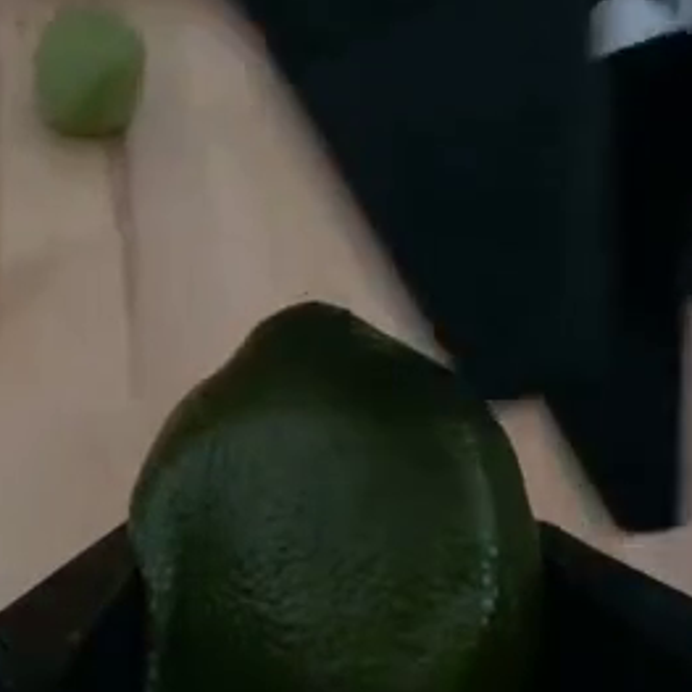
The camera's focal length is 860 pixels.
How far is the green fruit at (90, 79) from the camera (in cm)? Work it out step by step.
True size: about 5.1 cm
Edge pixels: (90, 9), (90, 135)
Size in pixels = 135 - 9 = 126 px
Distance from the camera = focal length * true size / size in pixels = 860 * 5.1 / 126 = 34.8 cm
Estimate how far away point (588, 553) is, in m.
0.095
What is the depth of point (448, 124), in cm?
7.2
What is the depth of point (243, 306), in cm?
34.2
